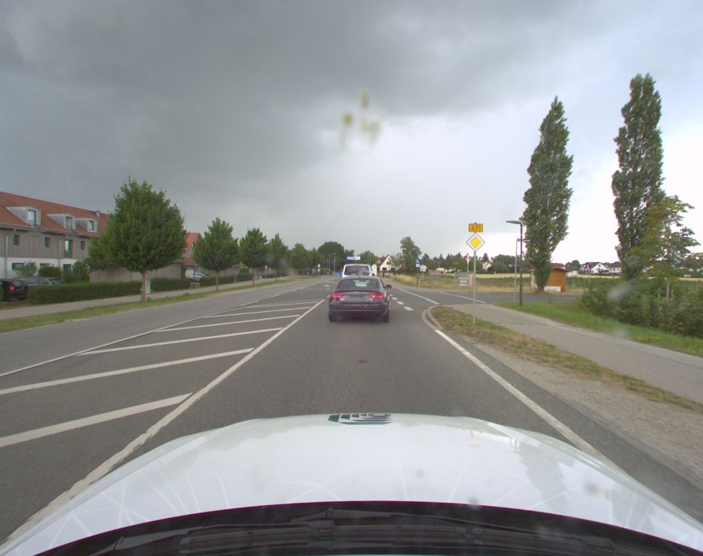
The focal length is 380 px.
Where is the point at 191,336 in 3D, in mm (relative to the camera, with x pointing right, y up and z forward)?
(-3776, -1349, 9100)

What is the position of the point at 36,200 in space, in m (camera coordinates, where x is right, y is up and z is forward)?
(-38.88, 9.45, 47.36)

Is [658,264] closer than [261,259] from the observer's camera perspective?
Yes

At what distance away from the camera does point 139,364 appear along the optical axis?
21.3ft

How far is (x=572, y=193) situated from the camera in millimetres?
29200

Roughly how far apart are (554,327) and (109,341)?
39.5ft

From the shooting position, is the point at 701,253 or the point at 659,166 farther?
the point at 659,166

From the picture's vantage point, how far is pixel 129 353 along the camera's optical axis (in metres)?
7.39

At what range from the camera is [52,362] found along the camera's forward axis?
21.9ft

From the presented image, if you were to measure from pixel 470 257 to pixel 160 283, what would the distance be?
28607 millimetres

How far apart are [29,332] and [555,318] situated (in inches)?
641

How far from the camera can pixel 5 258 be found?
125ft

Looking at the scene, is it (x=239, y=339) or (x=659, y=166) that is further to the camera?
(x=659, y=166)

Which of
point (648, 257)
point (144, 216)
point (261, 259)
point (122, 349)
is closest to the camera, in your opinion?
point (122, 349)

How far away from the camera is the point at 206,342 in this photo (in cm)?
842

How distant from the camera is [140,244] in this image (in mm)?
22252

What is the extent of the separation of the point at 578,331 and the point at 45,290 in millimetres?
28140

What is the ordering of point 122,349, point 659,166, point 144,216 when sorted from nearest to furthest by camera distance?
point 122,349 < point 144,216 < point 659,166

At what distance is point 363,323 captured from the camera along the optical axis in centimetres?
1112

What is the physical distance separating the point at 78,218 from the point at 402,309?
50363 millimetres

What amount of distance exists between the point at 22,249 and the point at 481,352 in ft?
161

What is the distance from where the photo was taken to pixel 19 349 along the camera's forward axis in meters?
7.96

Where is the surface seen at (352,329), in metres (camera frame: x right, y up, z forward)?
(0.03, -1.32, 10.07)
